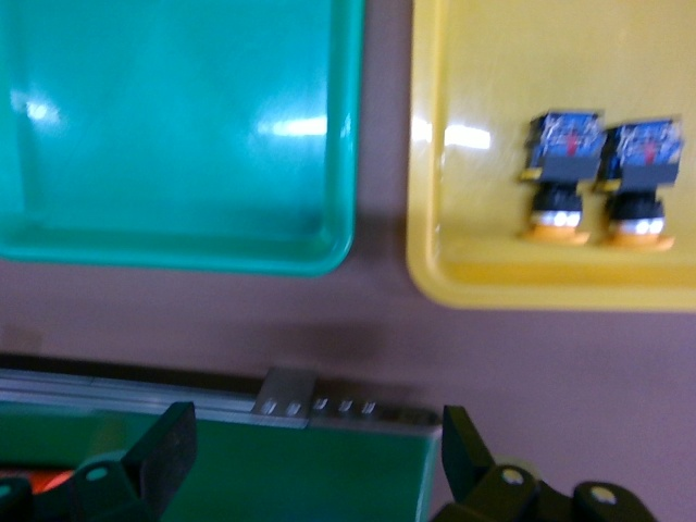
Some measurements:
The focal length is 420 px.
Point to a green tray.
(175, 246)
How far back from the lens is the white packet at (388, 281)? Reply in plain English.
I'd need a view that shows the white packet, and this one doesn't.
